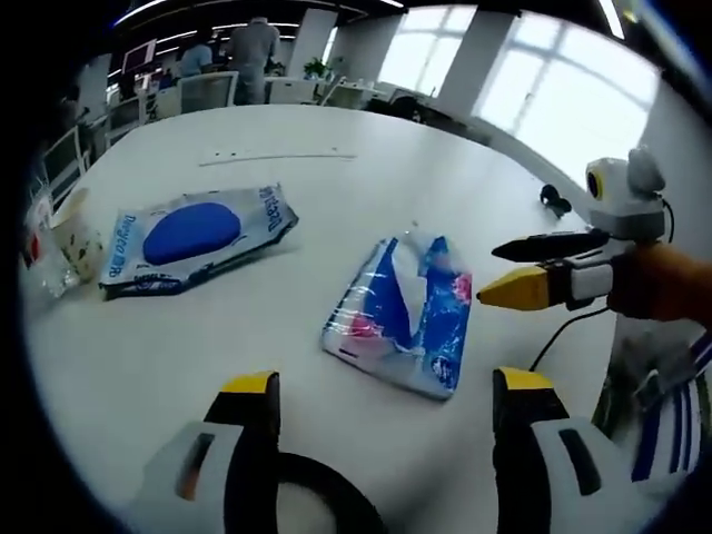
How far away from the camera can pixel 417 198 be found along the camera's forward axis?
360 mm

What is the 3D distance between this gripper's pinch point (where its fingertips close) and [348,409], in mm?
41

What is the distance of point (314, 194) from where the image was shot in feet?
0.936

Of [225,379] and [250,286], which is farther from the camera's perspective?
[250,286]

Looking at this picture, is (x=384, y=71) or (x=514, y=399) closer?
(x=514, y=399)

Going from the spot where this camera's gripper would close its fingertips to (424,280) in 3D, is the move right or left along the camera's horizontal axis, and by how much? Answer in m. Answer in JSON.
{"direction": "right", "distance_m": 0.033}

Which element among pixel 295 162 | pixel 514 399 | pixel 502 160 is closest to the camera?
pixel 514 399

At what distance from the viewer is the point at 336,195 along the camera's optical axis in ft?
0.977

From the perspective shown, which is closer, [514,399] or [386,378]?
[514,399]

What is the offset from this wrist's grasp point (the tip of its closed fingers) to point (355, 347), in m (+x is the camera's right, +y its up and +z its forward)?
(-0.012, 0.004, 0.019)

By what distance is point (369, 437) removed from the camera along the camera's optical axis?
0.406 ft

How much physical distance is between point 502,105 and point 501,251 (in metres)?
2.675

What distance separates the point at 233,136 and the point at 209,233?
0.359 metres

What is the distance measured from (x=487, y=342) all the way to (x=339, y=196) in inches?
9.76

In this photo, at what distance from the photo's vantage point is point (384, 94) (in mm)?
2548

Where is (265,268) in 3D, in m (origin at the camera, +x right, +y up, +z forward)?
(-0.098, 0.005, 0.187)

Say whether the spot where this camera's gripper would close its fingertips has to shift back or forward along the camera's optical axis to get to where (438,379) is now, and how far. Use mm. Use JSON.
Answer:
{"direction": "forward", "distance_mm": 20}

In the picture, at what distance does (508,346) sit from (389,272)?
0.145 metres

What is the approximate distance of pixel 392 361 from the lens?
0.140 metres

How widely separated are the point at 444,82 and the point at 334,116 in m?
2.715

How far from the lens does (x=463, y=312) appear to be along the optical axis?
0.677 feet

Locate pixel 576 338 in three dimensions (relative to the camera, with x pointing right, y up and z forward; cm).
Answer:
(29.9, -9.7, 25.3)

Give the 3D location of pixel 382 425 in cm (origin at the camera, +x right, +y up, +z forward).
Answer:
(0.2, -9.8, 13.2)

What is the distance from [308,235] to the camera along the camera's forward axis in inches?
9.08

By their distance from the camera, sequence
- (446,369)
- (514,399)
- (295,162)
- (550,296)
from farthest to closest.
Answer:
(295,162)
(446,369)
(550,296)
(514,399)

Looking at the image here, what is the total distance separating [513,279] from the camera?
0.120m

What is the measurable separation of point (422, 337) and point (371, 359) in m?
0.038
